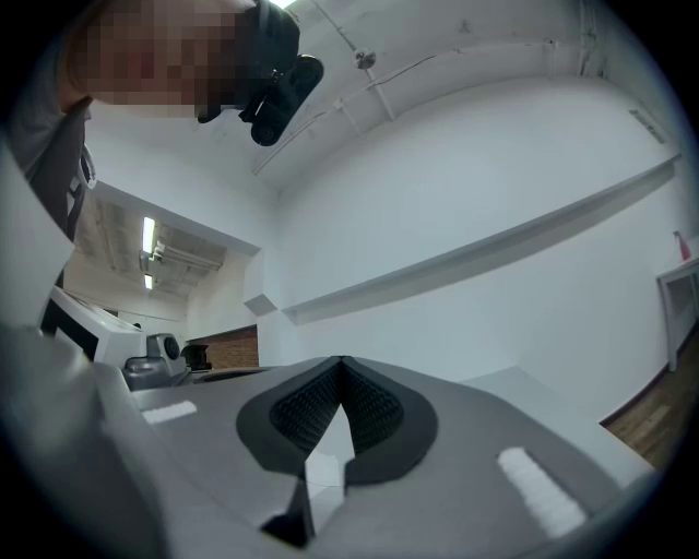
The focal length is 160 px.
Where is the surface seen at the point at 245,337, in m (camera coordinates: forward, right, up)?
(2.134, -1.530, -0.884)

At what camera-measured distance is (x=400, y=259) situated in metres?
1.029

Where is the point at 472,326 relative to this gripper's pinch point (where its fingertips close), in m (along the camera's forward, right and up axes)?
(0.754, 0.777, -0.249)

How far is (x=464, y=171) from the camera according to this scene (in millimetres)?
896

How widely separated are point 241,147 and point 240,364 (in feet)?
10.061

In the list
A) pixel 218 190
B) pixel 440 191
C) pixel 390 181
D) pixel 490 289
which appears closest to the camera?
pixel 490 289

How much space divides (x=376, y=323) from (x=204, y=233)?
1.755 metres

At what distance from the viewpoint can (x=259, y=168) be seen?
170.7 cm

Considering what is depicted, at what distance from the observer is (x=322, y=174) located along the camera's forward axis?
1692 millimetres

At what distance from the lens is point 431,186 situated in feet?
3.316

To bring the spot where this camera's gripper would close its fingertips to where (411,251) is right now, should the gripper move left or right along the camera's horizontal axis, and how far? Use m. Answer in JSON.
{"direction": "right", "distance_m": 0.407}

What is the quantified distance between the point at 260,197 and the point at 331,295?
63.77 inches

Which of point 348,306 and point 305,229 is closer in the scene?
point 348,306

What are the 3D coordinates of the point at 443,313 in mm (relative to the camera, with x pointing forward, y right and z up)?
(972, 623, -231)

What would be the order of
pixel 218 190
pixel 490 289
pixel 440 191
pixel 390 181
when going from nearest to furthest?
pixel 490 289 → pixel 440 191 → pixel 390 181 → pixel 218 190

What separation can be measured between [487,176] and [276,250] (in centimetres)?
198.6

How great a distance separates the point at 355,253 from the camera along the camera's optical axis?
47.93 inches

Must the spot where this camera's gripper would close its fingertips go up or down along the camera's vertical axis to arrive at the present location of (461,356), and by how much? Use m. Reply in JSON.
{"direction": "down", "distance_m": 0.436}

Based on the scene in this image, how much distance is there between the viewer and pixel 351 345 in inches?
49.42

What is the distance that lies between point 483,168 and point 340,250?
1.233m

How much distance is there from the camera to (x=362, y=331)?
123.7cm

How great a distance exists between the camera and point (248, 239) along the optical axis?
1.511 m

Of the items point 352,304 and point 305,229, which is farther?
point 305,229

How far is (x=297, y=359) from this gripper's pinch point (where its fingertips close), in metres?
1.613

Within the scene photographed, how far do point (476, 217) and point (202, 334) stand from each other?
484.5cm

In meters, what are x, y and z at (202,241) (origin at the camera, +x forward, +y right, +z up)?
(2.660, -2.960, 0.745)

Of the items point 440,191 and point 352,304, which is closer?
point 440,191
